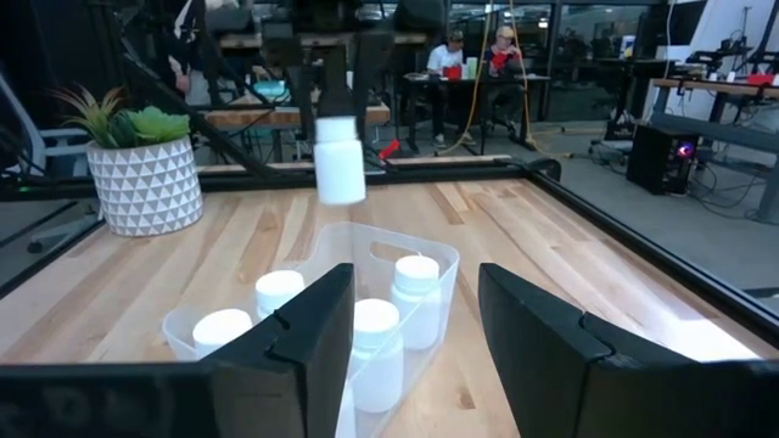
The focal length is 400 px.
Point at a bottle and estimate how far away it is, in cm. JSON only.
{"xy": [377, 342], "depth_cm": 25.1}
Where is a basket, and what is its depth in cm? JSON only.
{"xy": [356, 243], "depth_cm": 38.4}
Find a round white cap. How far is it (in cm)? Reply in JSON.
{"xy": [415, 268], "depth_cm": 31.9}
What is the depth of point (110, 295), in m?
0.419
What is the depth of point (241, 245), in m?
0.529
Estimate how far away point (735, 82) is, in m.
2.678
